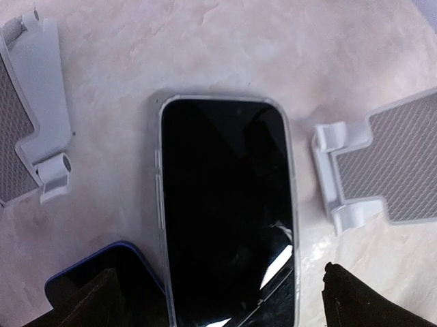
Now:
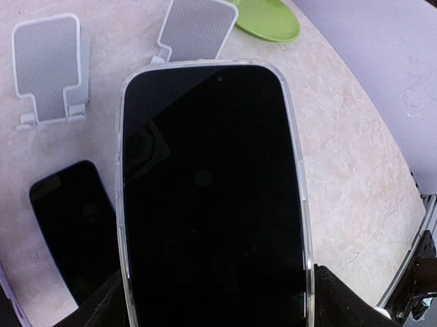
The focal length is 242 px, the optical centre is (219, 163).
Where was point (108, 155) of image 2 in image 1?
[131, 225]
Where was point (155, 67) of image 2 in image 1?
moved
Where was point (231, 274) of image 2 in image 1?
moved
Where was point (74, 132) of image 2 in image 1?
[65, 194]
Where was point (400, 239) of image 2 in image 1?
out of view
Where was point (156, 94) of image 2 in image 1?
moved
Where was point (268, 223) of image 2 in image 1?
moved
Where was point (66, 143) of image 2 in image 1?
[60, 215]
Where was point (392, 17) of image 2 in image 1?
out of view
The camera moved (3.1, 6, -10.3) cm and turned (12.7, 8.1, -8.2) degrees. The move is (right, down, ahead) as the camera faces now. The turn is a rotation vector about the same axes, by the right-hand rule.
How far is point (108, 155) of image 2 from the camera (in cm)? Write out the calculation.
In image 1: (131, 225)
Lens distortion: too large to triangulate
Depth ≈ 21.1 cm
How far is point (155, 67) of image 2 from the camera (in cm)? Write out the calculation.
In image 1: it moved, so can't triangulate
Depth ≈ 9.5 cm
